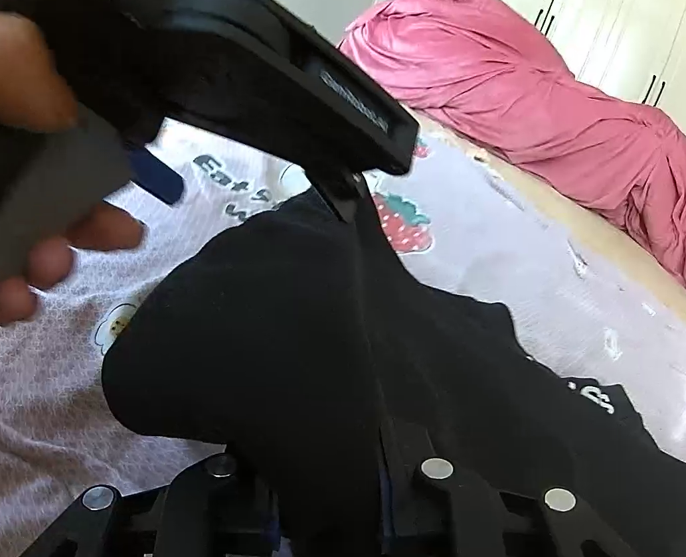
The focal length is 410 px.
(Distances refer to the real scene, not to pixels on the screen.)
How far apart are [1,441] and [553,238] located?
1.968 feet

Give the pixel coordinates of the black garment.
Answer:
(280, 344)

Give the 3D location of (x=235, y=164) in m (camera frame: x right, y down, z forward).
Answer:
(-0.093, -0.100, 0.336)

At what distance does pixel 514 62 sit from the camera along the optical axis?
933mm

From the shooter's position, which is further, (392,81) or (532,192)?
(392,81)

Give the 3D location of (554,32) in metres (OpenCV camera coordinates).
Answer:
(1.298, -1.497, 1.904)

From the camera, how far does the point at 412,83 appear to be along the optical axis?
1042 mm

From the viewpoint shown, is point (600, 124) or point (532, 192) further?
point (600, 124)

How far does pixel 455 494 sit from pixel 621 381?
32.7 centimetres

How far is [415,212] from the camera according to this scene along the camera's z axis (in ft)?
1.341

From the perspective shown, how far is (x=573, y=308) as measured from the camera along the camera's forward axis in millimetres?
366

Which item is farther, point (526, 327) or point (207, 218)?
point (526, 327)

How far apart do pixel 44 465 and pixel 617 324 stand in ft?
1.654

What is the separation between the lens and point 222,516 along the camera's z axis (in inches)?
2.71

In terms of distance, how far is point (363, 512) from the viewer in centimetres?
8.5

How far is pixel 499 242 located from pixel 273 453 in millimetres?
390

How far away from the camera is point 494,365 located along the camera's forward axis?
0.211 meters

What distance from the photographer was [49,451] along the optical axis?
11.3 centimetres

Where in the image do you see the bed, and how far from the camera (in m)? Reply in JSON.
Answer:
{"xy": [510, 245], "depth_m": 0.427}
